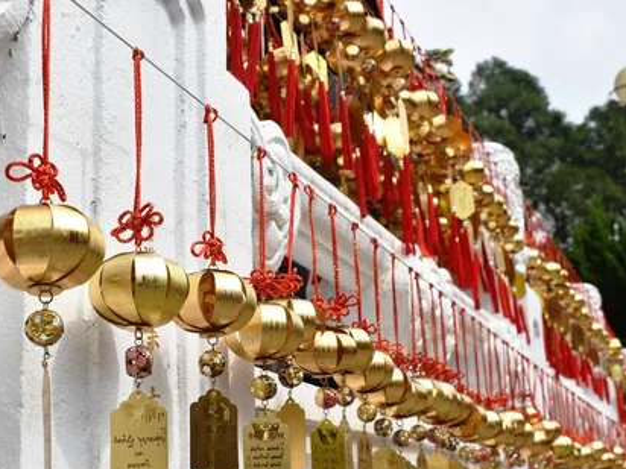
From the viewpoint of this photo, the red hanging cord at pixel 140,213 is 89.0 cm away.
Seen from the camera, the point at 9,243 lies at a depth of 78.9 cm.
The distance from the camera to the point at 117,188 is 95.0 cm.
